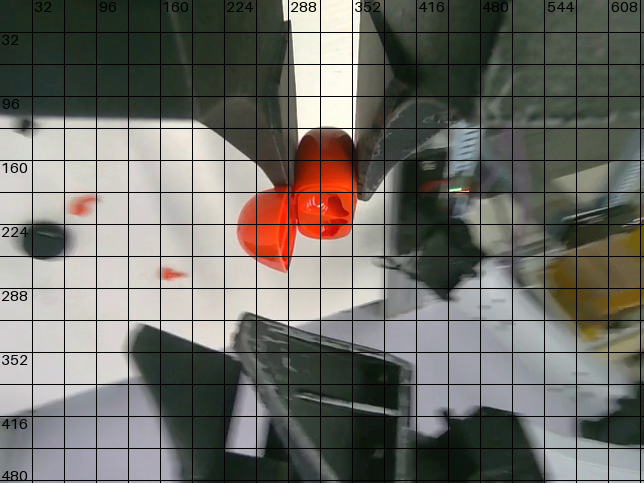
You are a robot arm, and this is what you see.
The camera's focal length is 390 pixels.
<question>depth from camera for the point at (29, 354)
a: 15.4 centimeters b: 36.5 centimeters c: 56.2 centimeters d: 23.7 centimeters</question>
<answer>c</answer>
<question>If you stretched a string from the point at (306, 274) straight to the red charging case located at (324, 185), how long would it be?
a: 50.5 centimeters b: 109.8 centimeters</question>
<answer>a</answer>
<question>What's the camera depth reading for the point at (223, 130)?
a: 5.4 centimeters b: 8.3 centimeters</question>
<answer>b</answer>
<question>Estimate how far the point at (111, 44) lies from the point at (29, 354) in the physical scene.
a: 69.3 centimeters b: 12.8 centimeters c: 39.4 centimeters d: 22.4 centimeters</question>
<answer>a</answer>
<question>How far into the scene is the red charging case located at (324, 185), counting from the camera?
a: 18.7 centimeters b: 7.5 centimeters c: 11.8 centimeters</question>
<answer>c</answer>
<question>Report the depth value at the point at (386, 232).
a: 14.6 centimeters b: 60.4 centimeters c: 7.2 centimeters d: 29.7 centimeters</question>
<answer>b</answer>
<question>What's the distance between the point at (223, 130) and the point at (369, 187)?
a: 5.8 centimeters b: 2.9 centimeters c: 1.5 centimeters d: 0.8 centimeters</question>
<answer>a</answer>
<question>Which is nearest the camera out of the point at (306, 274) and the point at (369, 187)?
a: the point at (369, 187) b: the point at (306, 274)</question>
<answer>a</answer>
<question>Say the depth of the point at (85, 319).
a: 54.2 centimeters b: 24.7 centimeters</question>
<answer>a</answer>
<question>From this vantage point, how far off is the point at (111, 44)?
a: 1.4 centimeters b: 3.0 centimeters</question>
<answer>b</answer>
